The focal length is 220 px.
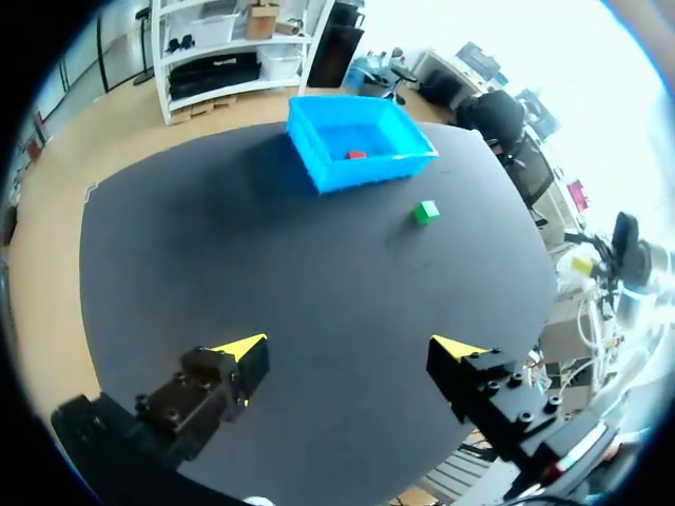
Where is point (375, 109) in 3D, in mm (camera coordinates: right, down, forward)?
(58, -304, 378)

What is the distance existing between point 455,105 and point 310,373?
10.928 ft

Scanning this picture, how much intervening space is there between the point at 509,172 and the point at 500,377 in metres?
1.792

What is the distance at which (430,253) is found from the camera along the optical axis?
1.143ft

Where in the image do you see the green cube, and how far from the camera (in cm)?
(424, 211), 34.6 cm

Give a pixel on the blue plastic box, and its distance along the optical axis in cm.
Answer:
(359, 140), 38.5 cm

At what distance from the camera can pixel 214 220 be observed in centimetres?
25.0

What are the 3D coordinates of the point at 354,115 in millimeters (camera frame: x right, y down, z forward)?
(14, -282, 375)

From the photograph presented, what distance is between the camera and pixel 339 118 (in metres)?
0.366

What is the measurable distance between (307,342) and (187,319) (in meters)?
0.144

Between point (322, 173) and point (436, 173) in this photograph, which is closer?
point (322, 173)

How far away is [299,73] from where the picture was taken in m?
1.282

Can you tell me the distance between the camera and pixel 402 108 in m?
1.820

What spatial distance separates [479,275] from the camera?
14.78 inches

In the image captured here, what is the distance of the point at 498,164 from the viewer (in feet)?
2.071

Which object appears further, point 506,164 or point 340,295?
point 506,164

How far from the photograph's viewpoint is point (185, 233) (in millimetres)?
229

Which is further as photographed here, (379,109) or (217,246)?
(379,109)

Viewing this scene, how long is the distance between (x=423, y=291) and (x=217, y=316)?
28.0 cm
